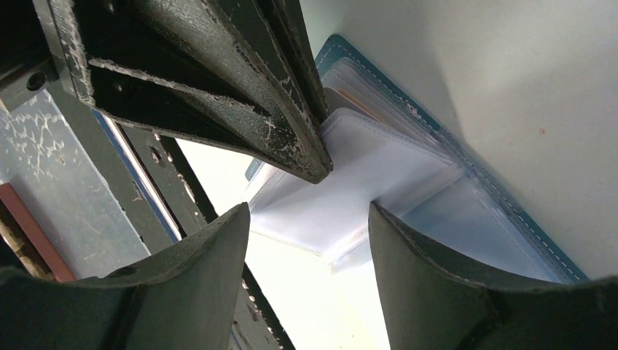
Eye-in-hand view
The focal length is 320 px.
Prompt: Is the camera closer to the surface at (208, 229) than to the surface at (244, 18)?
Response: no

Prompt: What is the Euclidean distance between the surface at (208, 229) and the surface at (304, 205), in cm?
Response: 4.7cm

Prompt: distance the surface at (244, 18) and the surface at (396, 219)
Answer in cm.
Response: 8.5cm

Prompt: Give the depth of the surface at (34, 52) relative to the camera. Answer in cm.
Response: 8.4cm

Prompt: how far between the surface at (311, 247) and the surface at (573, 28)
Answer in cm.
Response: 13.9cm

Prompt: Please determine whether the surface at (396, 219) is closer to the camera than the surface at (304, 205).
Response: yes

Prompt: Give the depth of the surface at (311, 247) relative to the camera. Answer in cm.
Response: 17.2cm

